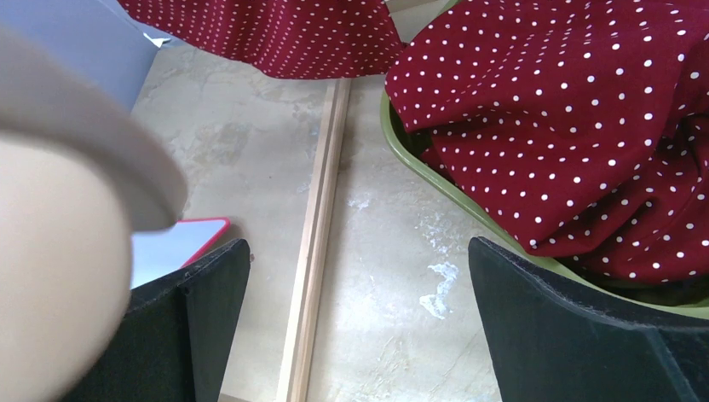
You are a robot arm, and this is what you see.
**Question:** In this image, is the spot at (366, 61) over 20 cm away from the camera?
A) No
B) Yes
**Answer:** B)

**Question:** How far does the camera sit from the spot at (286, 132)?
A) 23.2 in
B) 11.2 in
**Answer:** A)

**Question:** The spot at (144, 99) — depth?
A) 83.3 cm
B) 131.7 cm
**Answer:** A)

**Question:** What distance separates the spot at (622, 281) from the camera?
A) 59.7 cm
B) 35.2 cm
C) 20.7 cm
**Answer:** C)

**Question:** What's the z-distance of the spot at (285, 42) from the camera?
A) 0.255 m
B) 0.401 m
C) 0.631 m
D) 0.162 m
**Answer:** B)

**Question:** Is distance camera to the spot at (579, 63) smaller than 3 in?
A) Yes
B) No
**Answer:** B)

